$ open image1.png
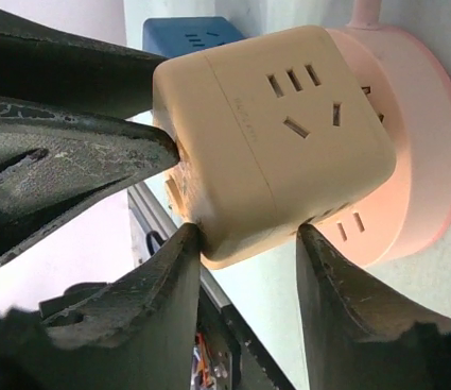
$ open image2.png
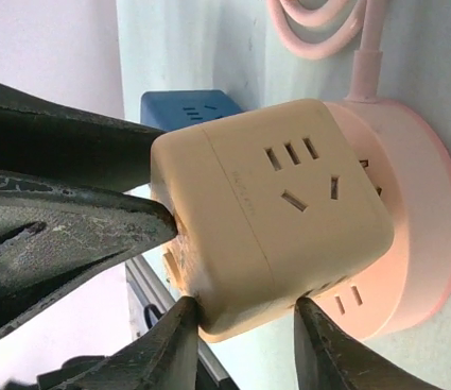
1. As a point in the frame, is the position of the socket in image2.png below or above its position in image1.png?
below
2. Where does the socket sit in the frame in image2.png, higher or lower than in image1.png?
lower
